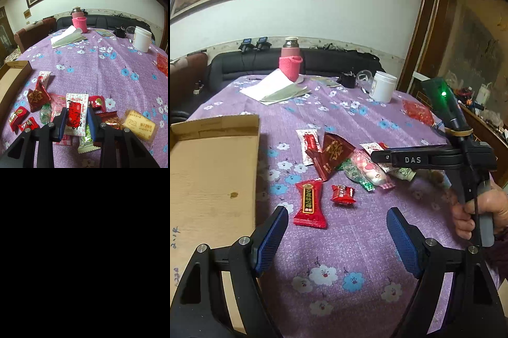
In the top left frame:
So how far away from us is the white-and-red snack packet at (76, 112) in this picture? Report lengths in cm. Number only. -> 11.4
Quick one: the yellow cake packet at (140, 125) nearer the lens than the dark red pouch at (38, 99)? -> yes
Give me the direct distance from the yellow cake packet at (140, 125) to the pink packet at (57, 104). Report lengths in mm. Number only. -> 151
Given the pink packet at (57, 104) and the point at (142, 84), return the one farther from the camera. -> point at (142, 84)
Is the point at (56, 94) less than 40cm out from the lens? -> yes
